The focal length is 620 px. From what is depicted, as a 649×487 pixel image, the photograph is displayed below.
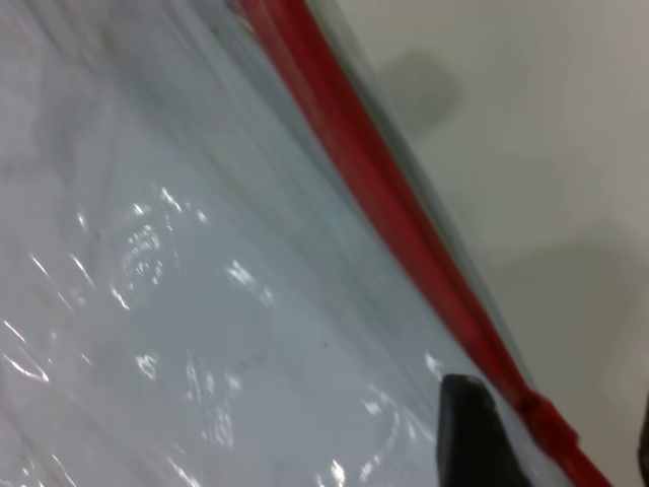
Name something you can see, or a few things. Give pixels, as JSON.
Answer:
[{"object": "small red slider", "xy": [548, 418]}]

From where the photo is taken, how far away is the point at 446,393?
11.6 cm

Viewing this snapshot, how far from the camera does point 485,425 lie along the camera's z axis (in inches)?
4.02

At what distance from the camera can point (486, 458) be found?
93 millimetres
